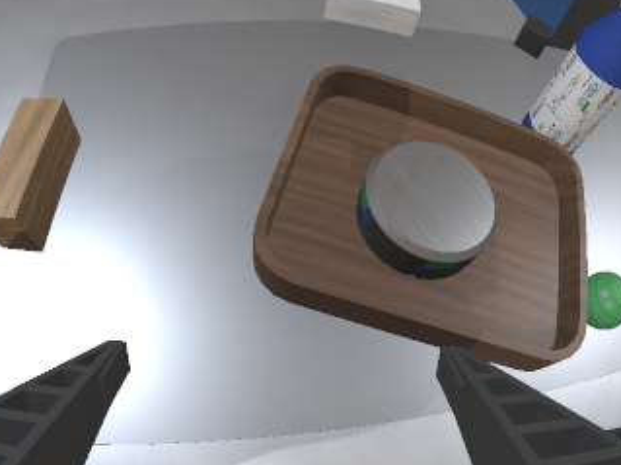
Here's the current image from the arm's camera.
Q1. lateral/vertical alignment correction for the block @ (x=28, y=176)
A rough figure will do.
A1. 15 cm to the left, then 4 cm up

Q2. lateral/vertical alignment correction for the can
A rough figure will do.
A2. 8 cm to the right, then 1 cm up

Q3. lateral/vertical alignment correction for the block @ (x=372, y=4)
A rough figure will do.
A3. 7 cm to the right, then 16 cm up

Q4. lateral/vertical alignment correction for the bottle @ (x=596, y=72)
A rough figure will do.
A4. 21 cm to the right, then 11 cm up

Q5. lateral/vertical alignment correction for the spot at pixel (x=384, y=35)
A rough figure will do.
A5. 8 cm to the right, then 14 cm up

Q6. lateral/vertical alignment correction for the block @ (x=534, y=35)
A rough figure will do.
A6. 24 cm to the right, then 15 cm up

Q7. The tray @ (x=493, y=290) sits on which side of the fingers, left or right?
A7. right

